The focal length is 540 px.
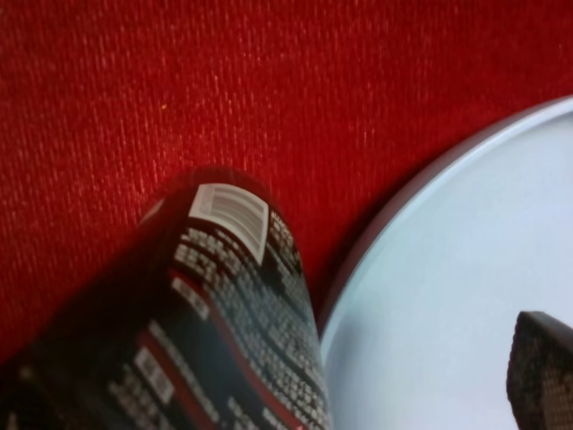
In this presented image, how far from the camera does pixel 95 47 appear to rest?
0.532 feet

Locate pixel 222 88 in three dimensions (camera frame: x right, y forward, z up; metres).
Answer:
(-0.021, 0.171, 0.040)

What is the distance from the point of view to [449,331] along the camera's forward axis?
20.9cm

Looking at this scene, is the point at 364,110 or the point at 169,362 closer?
the point at 169,362

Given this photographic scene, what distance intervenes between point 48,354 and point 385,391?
0.17 metres

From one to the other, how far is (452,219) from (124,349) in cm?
14.7

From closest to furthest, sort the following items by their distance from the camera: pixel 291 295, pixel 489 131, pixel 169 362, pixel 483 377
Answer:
pixel 169 362
pixel 291 295
pixel 489 131
pixel 483 377

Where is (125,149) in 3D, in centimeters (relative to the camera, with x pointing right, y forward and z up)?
(-5.1, 17.2, 2.1)

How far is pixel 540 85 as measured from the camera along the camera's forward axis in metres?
0.19

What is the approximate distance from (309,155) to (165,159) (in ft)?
0.15

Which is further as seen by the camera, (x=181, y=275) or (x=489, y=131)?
(x=489, y=131)

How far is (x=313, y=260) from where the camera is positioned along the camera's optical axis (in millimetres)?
194

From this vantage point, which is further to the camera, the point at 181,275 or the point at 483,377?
the point at 483,377

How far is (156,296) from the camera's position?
0.270ft

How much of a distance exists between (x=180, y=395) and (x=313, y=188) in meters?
0.12

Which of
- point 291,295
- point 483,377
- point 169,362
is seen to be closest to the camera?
point 169,362

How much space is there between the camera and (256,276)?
11.5 centimetres

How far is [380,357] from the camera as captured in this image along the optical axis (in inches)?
8.12

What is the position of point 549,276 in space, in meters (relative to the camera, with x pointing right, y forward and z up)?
(0.099, 0.208, -0.023)

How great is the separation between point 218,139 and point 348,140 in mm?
43

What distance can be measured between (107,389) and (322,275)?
13.6 centimetres

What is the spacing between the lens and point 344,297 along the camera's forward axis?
0.16m

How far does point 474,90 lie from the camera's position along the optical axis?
0.602ft
